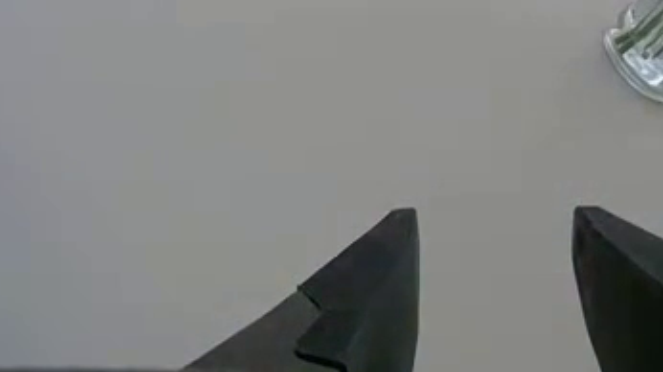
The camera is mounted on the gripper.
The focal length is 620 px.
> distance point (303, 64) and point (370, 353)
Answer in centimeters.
approx 19.7 cm
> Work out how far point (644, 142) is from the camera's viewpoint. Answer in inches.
Point (644, 142) sits about 12.4 in away.
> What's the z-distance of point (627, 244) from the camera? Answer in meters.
It's roughly 0.081 m from the lens.
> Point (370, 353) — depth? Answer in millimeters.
It's 69 mm away.
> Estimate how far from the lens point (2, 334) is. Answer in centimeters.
Close to 17.0 cm.
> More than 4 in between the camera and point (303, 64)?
yes
